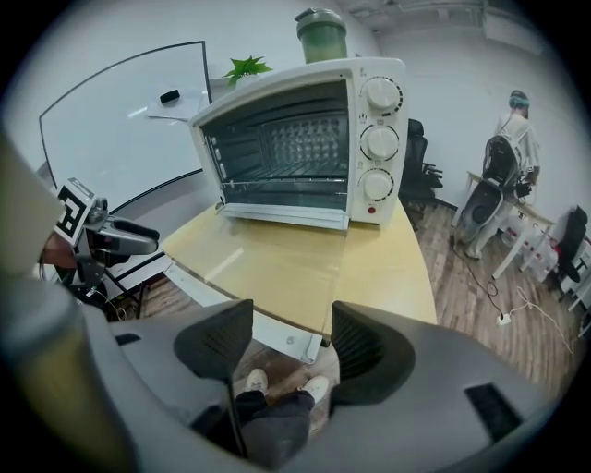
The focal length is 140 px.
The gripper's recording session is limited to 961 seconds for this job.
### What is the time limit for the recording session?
961 seconds

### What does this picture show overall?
A gripper's dark jaws point toward a white toaster oven on a yellowish table, with a whiteboard on the left and a person in the background on the right.

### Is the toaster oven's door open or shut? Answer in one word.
Shut

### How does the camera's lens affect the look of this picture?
It gives a wide fisheye view with curved lines and dark corners.

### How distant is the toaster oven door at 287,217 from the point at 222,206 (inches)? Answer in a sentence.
The vector from the point at 222,206 to the toaster oven door at 287,217 has a length of 8.1 inches.

